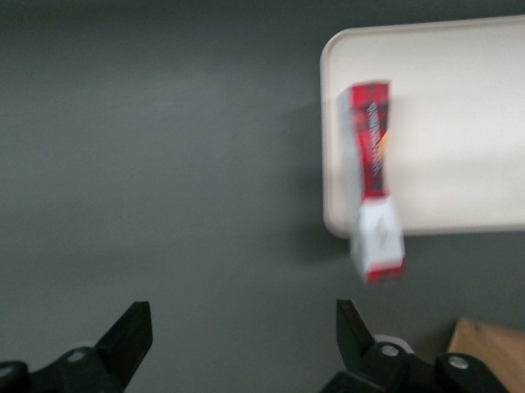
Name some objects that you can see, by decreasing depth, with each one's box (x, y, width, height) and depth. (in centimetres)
brown wooden block: [448, 318, 77, 75], 44.5 cm
white rectangular tray: [321, 16, 204, 221], 42.6 cm

